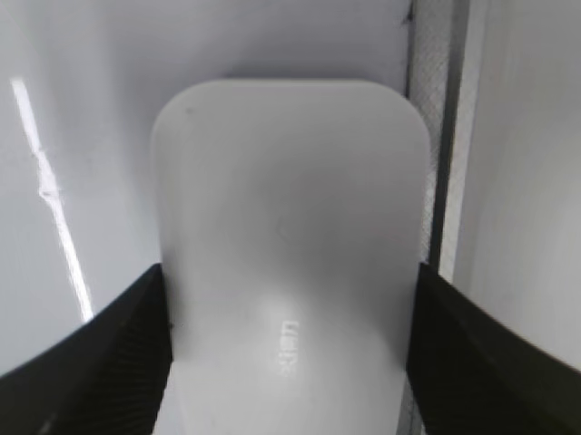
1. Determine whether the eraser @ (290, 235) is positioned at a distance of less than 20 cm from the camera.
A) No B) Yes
B)
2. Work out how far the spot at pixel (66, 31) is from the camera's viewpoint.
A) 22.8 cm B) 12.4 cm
B)
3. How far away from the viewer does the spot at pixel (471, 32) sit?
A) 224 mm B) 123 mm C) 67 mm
B)
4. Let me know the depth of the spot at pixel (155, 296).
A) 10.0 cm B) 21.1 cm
A)
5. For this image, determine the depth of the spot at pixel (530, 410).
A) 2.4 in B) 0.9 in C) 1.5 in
A)
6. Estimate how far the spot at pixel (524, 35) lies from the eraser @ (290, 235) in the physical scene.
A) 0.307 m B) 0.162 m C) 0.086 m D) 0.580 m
C)
